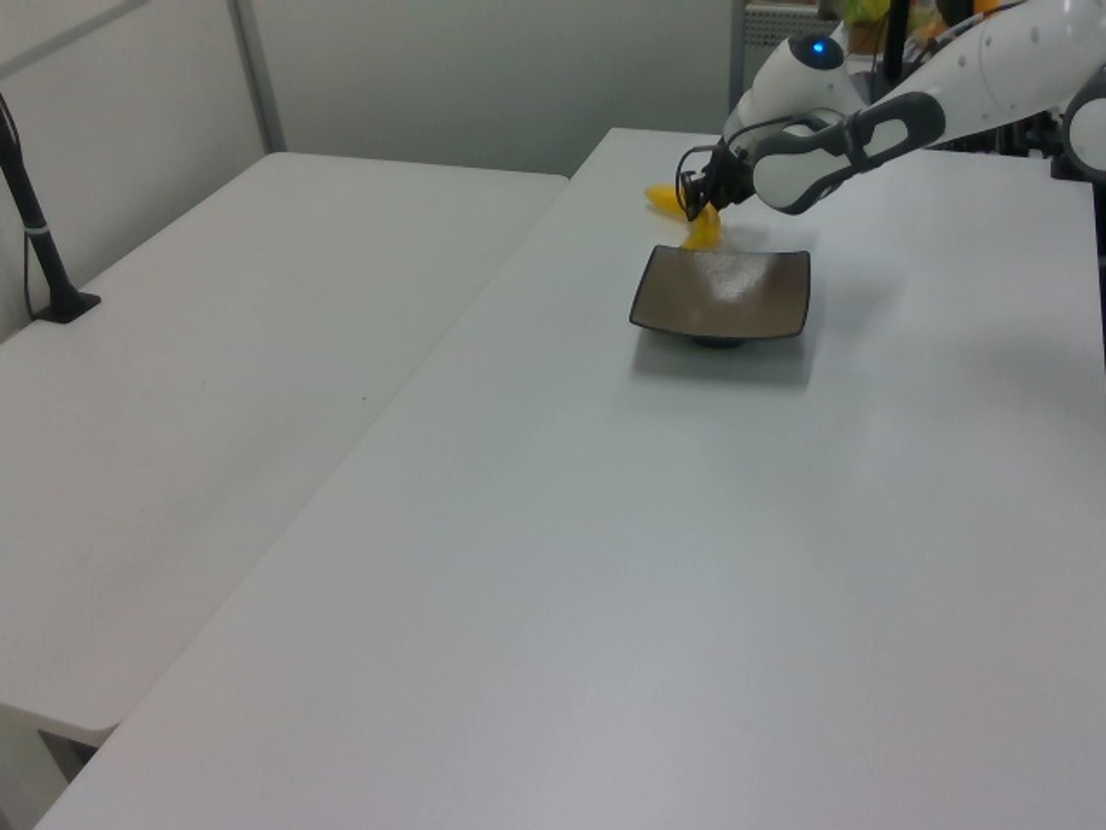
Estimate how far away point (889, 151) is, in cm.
115.8
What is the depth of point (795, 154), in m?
1.23
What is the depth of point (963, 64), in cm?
108.7
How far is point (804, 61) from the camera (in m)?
1.26
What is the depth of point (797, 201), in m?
1.26
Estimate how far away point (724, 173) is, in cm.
145.0
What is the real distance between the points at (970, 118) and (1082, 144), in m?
0.15
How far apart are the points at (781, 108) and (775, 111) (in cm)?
1.1
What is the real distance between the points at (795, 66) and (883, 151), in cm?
17.7
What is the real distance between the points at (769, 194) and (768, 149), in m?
0.05
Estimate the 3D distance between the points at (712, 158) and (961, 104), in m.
0.42
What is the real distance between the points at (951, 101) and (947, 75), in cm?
2.7
